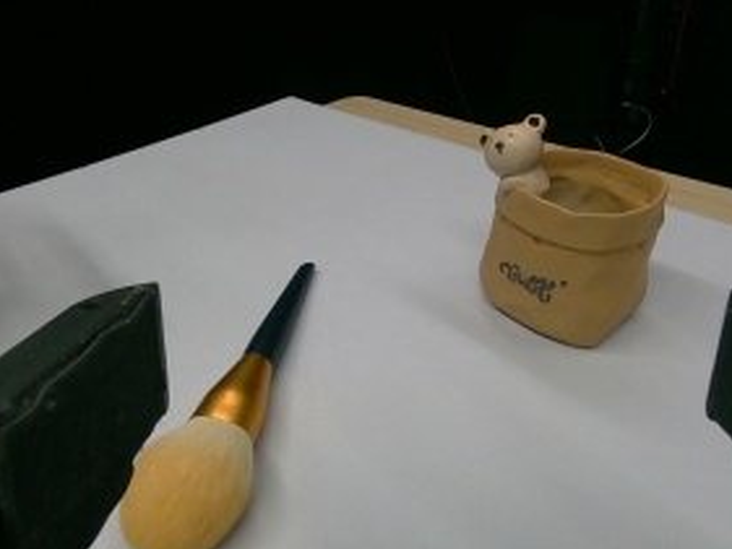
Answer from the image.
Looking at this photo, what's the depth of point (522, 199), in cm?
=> The camera is 26.0 cm from point (522, 199).
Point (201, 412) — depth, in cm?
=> Its depth is about 24.1 cm.
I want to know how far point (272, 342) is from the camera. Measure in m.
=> It's roughly 0.286 m from the lens.
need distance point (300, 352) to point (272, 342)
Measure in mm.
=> Close to 19 mm.
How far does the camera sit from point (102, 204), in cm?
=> 47.4 cm, roughly.
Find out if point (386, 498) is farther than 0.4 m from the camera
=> Nope
